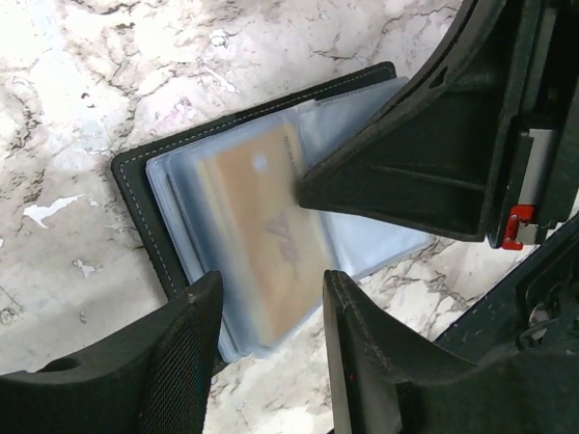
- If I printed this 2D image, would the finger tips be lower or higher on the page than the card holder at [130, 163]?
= Lower.
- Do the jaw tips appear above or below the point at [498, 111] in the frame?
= Below.
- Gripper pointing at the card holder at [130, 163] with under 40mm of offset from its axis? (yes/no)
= No.
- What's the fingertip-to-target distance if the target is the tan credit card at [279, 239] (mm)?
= 54
